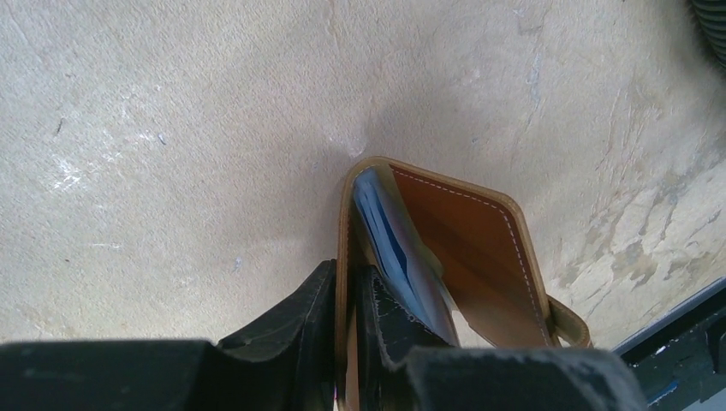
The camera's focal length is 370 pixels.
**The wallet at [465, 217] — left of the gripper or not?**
no

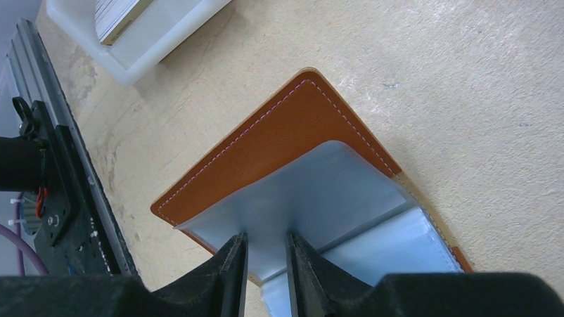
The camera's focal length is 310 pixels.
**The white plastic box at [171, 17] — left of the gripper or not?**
yes

